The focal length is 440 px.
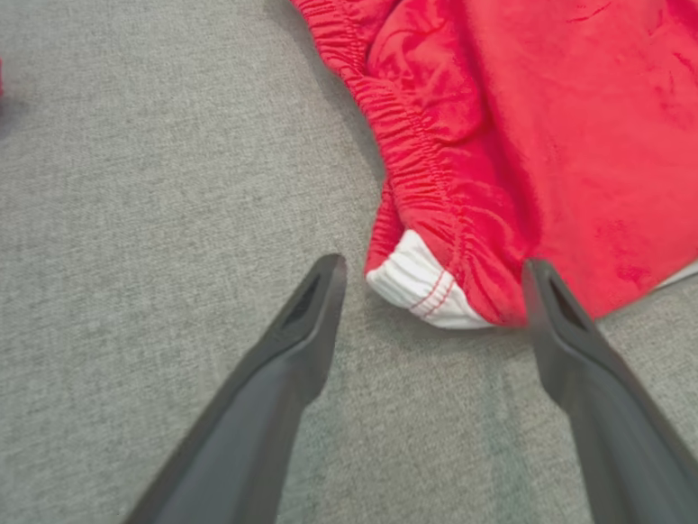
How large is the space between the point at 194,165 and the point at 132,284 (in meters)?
0.047

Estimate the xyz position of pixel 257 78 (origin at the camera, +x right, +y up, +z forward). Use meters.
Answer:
(-0.037, 0.075, 0.185)

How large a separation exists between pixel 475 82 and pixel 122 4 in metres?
0.173

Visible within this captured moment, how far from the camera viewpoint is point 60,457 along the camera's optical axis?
116 mm

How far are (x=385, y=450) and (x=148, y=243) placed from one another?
0.094 meters

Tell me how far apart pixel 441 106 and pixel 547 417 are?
10.8 centimetres

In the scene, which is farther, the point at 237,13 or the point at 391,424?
the point at 237,13

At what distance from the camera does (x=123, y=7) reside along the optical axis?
0.705 ft

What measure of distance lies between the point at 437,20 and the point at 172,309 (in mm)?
146

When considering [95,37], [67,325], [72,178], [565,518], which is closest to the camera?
[565,518]

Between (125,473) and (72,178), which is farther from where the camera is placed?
(72,178)

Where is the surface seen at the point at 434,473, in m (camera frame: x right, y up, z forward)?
(0.022, -0.055, 0.113)

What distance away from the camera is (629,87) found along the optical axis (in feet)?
0.555

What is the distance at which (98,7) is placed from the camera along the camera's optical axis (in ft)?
0.708

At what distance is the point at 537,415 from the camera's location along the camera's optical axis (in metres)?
0.119

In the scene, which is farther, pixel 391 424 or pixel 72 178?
pixel 72 178

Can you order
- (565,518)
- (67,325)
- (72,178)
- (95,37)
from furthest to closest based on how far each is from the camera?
(95,37) > (72,178) > (67,325) > (565,518)

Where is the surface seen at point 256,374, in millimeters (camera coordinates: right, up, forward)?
(-15, -19, 76)

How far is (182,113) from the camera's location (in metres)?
0.174

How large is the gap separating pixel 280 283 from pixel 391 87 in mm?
81

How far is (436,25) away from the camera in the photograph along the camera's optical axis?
172 mm

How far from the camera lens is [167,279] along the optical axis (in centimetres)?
13.9

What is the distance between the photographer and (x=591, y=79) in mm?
169
